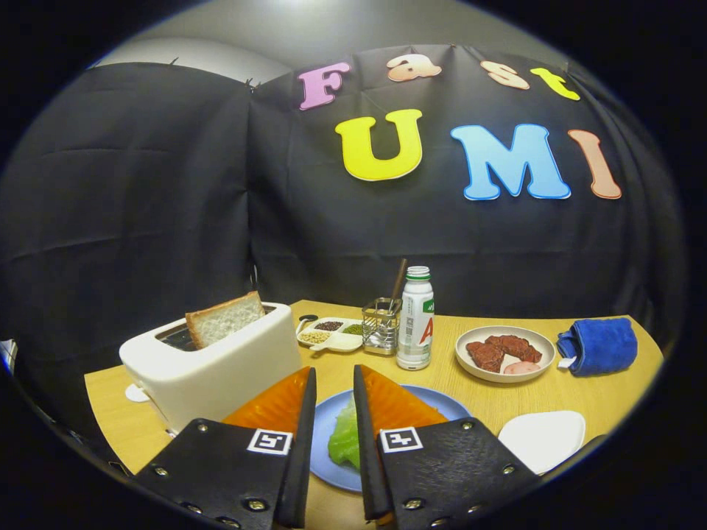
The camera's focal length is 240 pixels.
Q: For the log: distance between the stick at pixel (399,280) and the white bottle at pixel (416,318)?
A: 16.1 cm
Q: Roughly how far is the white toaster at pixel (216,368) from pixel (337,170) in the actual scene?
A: 79.0 cm
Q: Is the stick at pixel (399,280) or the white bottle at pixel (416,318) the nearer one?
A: The white bottle
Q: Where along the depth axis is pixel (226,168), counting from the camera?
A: 84.2 cm
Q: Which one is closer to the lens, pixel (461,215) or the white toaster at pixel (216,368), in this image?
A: The white toaster at pixel (216,368)
